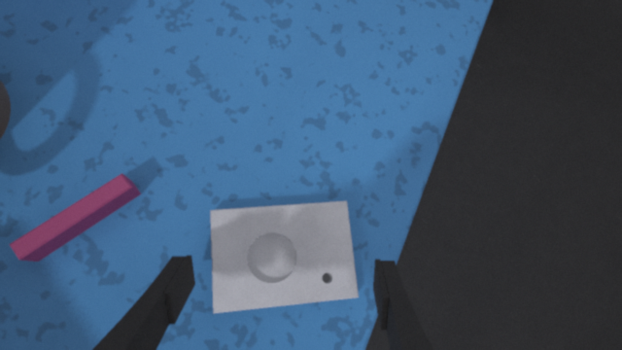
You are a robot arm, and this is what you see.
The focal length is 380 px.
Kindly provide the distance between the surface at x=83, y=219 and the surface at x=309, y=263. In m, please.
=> 0.11 m
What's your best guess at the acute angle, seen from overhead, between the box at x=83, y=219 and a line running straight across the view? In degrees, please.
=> 39°
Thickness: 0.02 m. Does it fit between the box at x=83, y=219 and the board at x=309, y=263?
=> yes
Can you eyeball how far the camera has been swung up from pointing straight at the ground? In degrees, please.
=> 17°
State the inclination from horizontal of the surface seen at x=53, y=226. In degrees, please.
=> 0°
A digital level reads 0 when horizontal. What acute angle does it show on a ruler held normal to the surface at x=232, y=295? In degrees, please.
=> 90°
